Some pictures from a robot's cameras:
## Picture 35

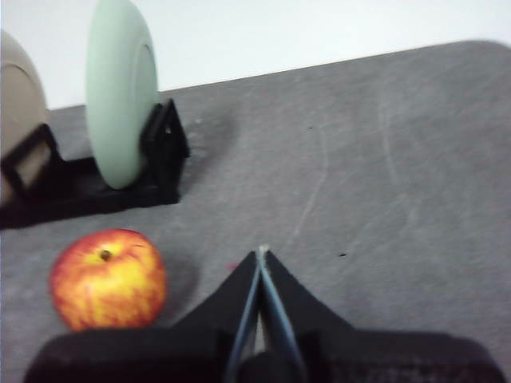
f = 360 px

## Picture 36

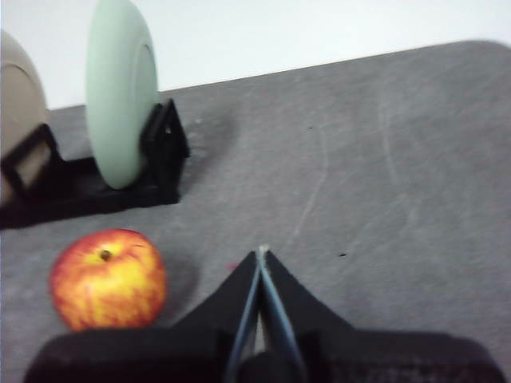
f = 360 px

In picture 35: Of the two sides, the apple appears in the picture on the left.
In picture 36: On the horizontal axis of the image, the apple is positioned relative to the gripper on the left.
